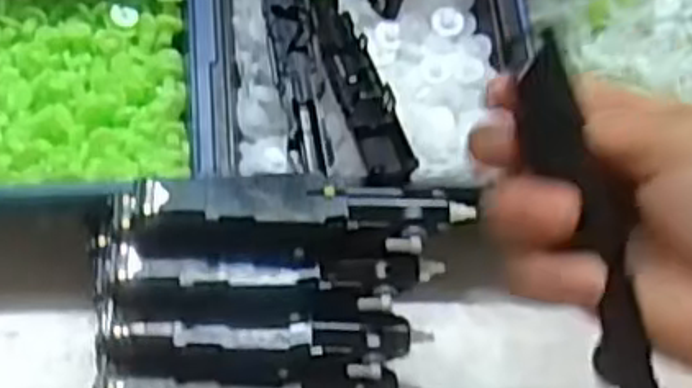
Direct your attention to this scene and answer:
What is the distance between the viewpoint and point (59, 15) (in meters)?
0.460

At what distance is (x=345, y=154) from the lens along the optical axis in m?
0.428

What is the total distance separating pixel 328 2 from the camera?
1.578 ft

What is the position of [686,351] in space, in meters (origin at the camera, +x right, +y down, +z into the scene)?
(0.095, 0.044, 0.281)

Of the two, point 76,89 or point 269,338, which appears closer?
point 269,338

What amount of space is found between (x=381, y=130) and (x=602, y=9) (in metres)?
0.147

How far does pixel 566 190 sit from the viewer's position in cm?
29.4

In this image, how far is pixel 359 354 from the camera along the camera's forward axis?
14.91 inches

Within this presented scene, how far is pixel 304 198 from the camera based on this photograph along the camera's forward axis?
361 millimetres

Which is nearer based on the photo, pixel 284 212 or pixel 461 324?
pixel 284 212

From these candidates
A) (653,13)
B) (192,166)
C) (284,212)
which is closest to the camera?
(284,212)

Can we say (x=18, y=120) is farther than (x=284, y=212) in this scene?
Yes

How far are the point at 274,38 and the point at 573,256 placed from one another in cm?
21.4

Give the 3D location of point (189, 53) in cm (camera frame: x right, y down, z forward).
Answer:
(-7.4, -6.7, 44.7)

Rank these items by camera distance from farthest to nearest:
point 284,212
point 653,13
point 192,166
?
point 653,13, point 192,166, point 284,212

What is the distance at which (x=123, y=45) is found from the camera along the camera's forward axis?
0.455 metres

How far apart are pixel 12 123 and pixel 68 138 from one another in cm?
2.8

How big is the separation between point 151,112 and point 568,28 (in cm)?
21.4

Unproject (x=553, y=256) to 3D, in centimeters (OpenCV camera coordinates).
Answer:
(6.2, 1.9, 29.6)

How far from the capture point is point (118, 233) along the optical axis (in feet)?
1.214

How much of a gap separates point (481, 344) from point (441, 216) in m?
0.097

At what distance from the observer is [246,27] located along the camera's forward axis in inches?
18.15

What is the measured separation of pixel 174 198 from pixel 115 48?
132 millimetres
